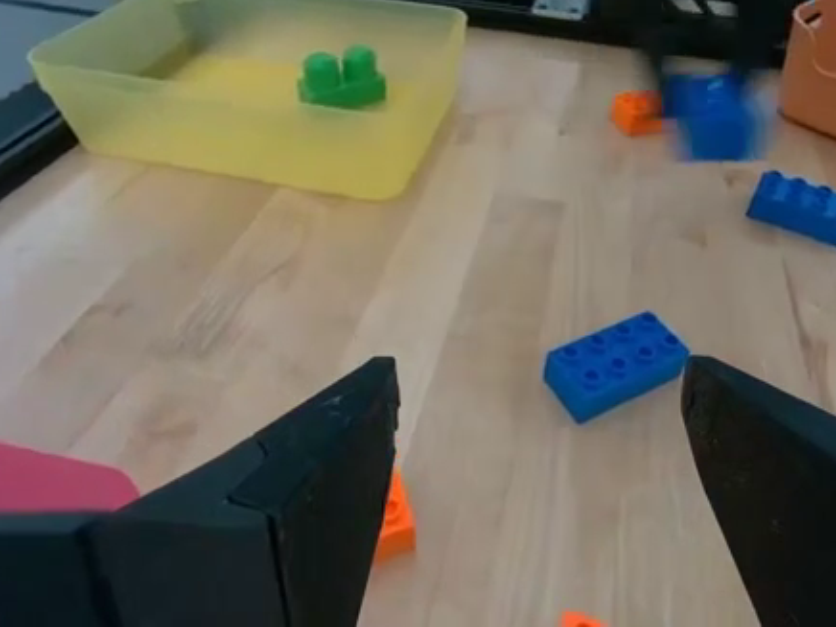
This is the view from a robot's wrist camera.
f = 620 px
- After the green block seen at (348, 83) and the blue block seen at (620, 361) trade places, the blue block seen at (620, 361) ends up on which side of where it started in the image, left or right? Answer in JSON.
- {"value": "left"}
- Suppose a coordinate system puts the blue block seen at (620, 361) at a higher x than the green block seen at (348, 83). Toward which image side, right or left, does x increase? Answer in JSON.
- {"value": "right"}
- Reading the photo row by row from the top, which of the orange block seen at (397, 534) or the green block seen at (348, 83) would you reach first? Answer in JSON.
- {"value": "the green block"}
